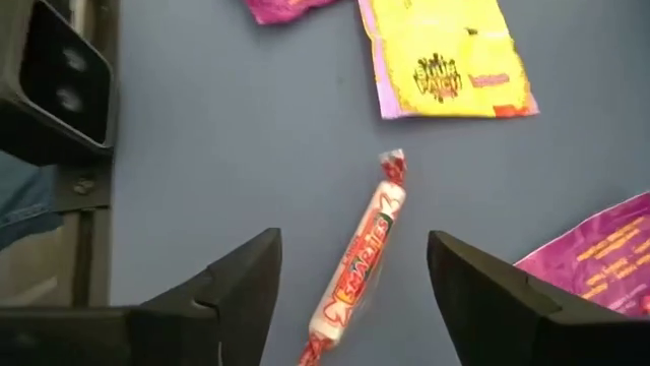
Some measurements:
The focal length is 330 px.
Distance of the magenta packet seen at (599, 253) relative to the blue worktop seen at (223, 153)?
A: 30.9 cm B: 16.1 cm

B

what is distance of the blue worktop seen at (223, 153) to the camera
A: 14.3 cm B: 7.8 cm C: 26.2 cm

A

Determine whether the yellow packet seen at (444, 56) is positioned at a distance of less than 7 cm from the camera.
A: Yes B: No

B

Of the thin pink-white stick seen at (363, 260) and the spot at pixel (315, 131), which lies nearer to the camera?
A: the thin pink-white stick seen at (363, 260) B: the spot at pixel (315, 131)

A

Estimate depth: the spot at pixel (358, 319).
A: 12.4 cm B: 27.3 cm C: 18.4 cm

A

